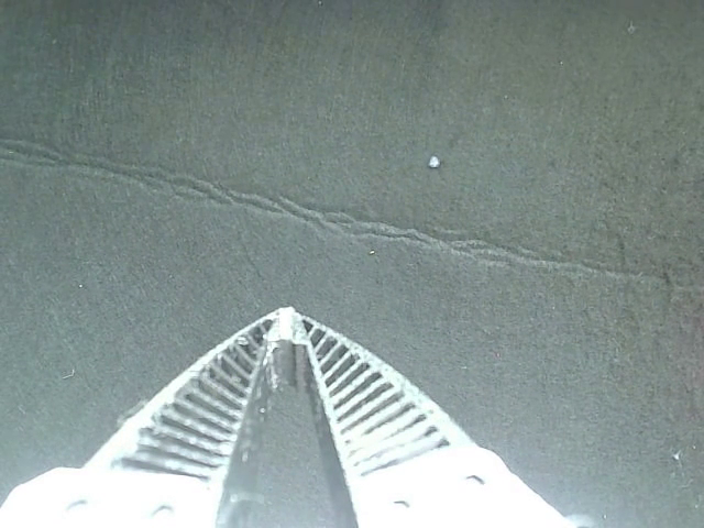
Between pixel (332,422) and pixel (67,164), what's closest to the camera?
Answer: pixel (332,422)
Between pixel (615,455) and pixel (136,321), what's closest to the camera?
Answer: pixel (615,455)
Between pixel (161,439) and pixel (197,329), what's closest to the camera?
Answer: pixel (161,439)
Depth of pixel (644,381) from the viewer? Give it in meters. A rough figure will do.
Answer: 0.30 metres
